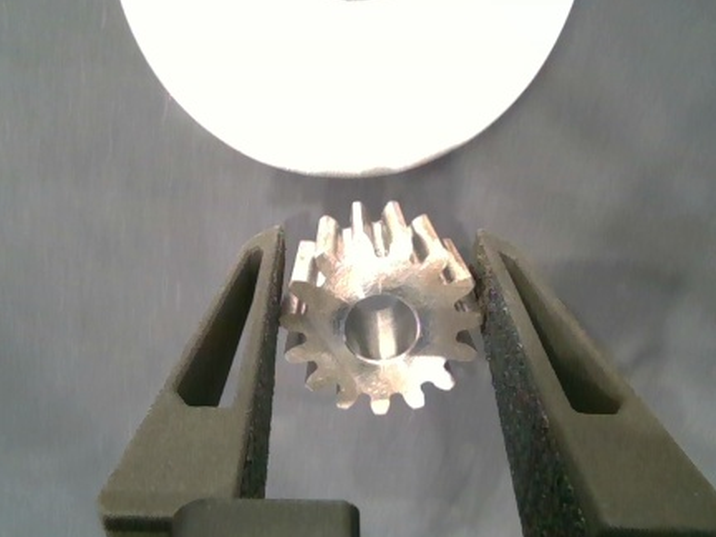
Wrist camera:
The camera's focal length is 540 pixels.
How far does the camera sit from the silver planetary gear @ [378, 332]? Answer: 117mm.
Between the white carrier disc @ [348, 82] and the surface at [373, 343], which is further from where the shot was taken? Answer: The white carrier disc @ [348, 82].
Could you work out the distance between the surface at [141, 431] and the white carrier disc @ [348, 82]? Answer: 123mm.
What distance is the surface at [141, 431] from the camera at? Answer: 70mm.
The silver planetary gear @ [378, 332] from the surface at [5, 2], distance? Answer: 150mm.
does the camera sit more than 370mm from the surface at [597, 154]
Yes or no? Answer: No.
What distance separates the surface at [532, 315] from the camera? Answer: 101mm.
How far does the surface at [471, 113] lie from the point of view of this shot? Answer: 165mm.
